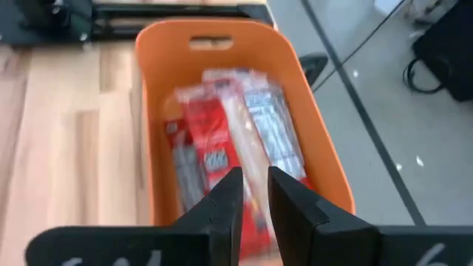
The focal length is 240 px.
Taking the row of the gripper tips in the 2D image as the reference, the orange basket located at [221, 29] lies above it.
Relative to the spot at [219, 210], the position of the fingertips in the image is higher.
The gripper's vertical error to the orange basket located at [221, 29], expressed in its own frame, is 7.4 centimetres up.
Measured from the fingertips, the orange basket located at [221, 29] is 25.7 centimetres away.
